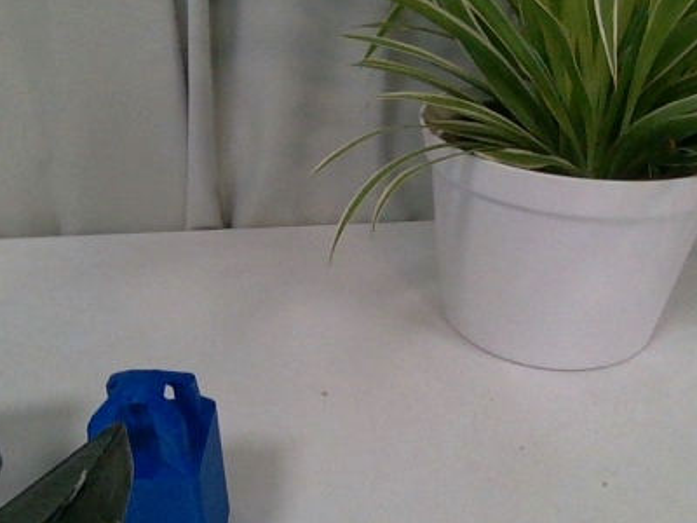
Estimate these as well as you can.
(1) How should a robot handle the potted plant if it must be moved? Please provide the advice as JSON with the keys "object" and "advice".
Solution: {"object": "potted plant", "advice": "Hold it by the pot rather than the leaves, keep it upright so that nothing spills, and move it slowly to avoid bending the foliage."}
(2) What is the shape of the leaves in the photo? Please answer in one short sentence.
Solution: The leaves are long, narrow and pointed.
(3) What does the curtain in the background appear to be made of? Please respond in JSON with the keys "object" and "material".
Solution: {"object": "curtain", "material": "fabric"}
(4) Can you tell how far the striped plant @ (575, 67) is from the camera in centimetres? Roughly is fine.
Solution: 37 centimetres
